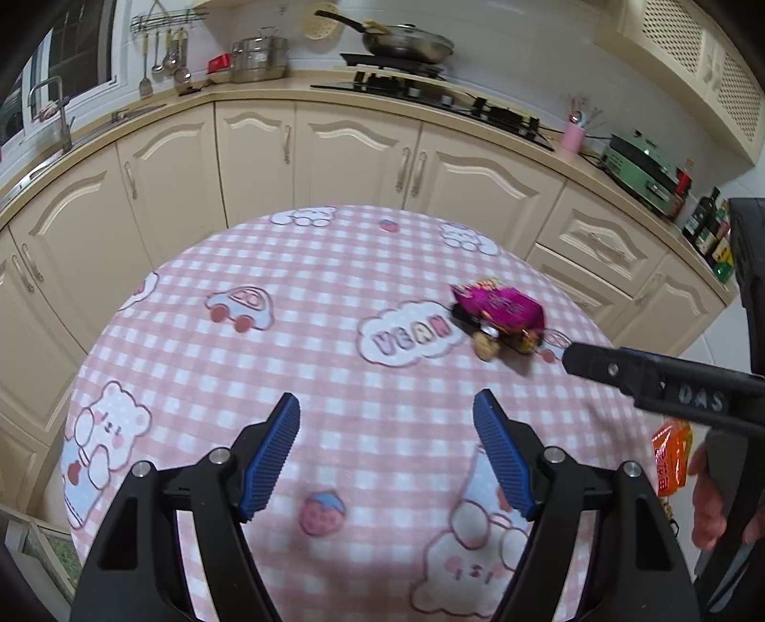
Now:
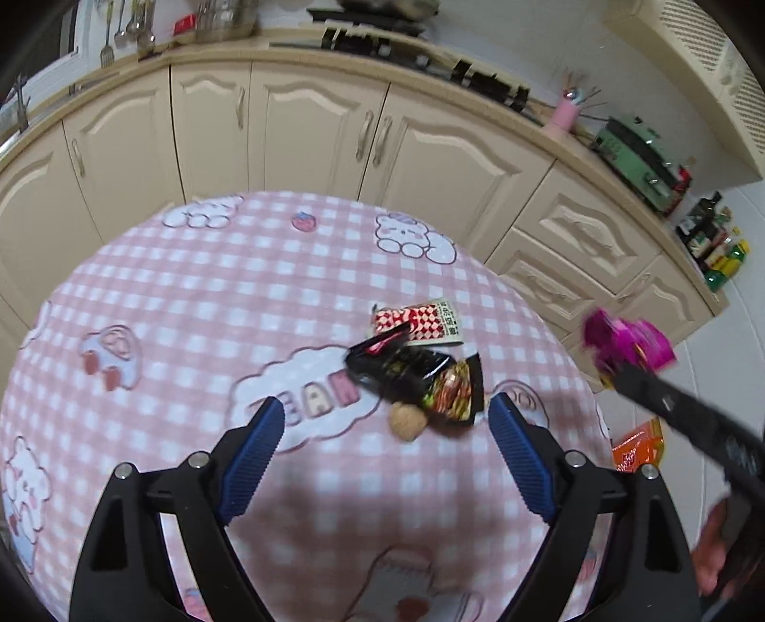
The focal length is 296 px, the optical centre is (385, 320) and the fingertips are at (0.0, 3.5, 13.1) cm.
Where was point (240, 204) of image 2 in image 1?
[335, 212]
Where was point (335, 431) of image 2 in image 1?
[437, 353]
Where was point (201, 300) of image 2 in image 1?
[323, 271]
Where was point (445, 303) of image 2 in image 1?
[498, 279]
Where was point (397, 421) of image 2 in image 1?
[479, 348]
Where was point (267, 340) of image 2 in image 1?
[380, 296]
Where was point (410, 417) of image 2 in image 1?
[488, 346]
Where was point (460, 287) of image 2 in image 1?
[506, 269]
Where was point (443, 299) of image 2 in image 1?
[496, 277]
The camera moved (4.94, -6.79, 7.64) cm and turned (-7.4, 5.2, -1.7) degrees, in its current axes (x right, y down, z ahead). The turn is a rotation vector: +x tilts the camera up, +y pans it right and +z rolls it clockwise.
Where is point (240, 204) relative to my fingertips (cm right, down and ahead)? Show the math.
Match in image 1: (335, 212)
Lens distortion: too large to triangulate
Depth ≈ 23.7 cm
Right of the camera ≈ -13.6 cm
Down from the camera ≈ -10.9 cm
Offset = (right, down, depth) - fingertips = (-13.6, -10.9, 23.7) - (0.0, 3.5, 13.1) = (-13.6, -14.4, 10.6) cm
If I closed now, would that point be between the fingertips? no
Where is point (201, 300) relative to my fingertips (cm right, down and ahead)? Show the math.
Match in image 1: (323, 271)
Lens distortion: too large to triangulate
Depth ≈ 17.9 cm
Right of the camera ≈ -13.0 cm
Down from the camera ≈ -1.4 cm
Offset = (right, down, depth) - fingertips = (-13.0, -1.4, 17.9) - (0.0, 3.5, 13.1) = (-13.0, -4.9, 4.8) cm
If I closed now, would that point be between the fingertips? no
